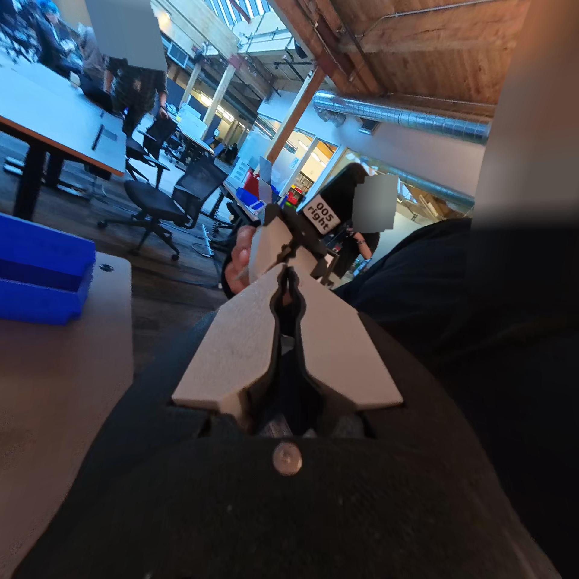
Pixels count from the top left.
How far does the camera sit from the surface at (64, 52)? (Unit: m) Just the number. 4.0
how far away is the surface at (473, 149) from the camera in this shot
(Unit: m) Just the number. 3.1
How far does the surface at (316, 92) lie from the point of view of this shot? (Unit: m) Just the number. 4.3
How far back from the lens is the surface at (40, 24)? (Unit: m) Just the number. 3.8
The surface at (181, 443) closer than the surface at (432, 64)? Answer yes or no. yes
Where along the depth axis is the surface at (411, 7), counting from the camera? (Unit: m) Just the number. 2.7
